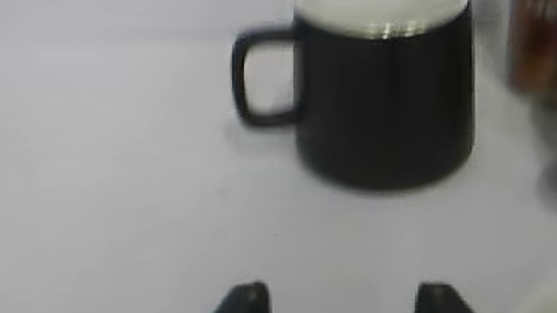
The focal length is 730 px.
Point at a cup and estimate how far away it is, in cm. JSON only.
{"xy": [379, 30], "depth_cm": 30.5}
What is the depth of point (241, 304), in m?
0.107
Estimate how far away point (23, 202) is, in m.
0.350
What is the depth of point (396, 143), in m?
0.329
